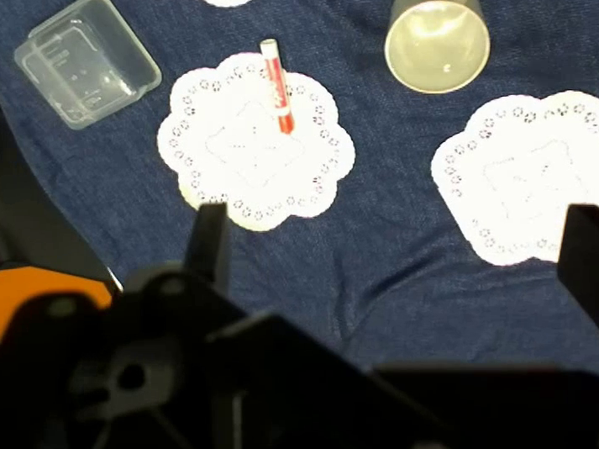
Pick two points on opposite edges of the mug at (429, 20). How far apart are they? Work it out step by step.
Real span ≈ 8.0 cm
Endpoints: (389, 22), (483, 19)
Apparent span = √((483 − 389)² + (22 − 19)²) = 94 px
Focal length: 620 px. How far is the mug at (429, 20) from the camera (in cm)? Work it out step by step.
Depth = focal length × real span / apparent span = 620 × 8.0 / 94 = 52.8 cm
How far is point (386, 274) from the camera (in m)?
0.89
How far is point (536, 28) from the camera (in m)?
0.65
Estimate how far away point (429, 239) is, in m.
0.84
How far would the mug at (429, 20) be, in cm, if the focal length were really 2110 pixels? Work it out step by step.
Depth = focal length × real span / apparent span = 2110 × 8.0 / 94 = 179.6 cm
